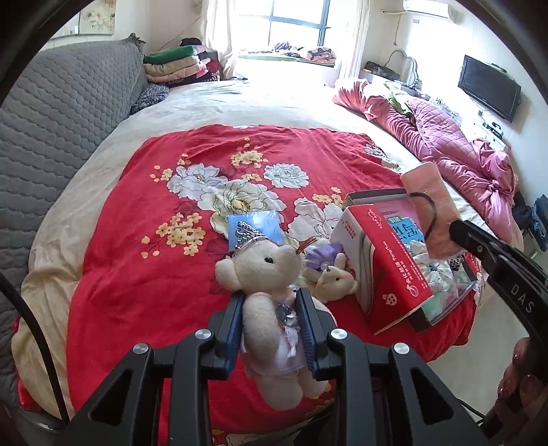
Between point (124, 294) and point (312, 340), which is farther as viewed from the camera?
point (124, 294)

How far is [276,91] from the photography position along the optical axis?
1.120 metres

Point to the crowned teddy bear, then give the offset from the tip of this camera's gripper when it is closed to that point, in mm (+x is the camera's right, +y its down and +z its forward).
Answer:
(270, 302), offset (-1, -3, -27)

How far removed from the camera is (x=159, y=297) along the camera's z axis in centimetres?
26.4

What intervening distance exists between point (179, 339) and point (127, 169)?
465 mm

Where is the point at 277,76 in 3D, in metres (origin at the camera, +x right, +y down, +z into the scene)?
(0.079, -2.195, 2.203)

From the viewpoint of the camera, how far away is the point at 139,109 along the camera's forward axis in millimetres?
880

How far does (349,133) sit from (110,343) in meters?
0.914

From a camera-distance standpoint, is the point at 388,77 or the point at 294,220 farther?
the point at 388,77

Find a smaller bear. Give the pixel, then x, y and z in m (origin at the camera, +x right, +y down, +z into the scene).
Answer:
[334, 278], at (0.084, 0.052, 0.275)

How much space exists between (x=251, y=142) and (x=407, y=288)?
1.753 ft

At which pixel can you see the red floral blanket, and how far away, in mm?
(136,205), 375 mm

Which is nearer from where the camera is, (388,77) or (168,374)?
(168,374)

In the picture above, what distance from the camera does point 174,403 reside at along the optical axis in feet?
0.139

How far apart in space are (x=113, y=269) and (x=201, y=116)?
0.721 m

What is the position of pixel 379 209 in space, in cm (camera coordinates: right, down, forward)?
(24.4, -6.8, 43.0)

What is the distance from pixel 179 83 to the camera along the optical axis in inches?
49.23

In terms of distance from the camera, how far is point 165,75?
3.803 ft

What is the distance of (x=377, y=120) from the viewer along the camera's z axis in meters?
0.871

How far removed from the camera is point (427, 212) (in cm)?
15.2
